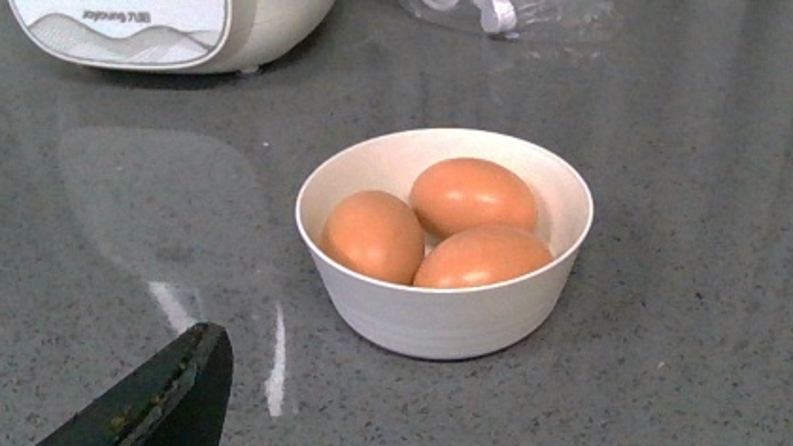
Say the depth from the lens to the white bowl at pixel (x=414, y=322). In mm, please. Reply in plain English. From where the picture was taken, the white bowl at pixel (x=414, y=322) is about 265 mm away.
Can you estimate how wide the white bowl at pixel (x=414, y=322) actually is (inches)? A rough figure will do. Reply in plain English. The width across the white bowl at pixel (x=414, y=322) works out to 4 in.
